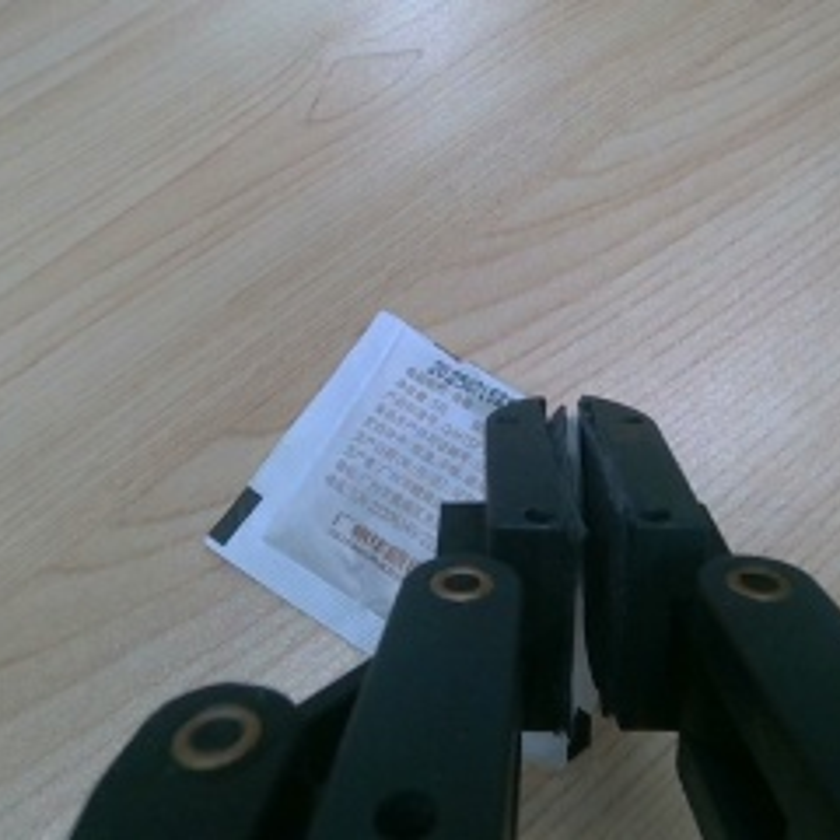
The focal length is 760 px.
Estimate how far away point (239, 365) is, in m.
0.138
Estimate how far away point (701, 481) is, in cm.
12.5
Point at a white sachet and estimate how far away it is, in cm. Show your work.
Pixel: (379, 481)
Edges: (285, 600), (460, 363)
Apparent size = √((460 - 285)² + (600 - 363)²) = 295 px
Physical size ≈ 5.0 cm
Distance = focal length × physical size / apparent size = 760 × 5.0 / 295 = 12.9 cm
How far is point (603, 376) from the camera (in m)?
0.134
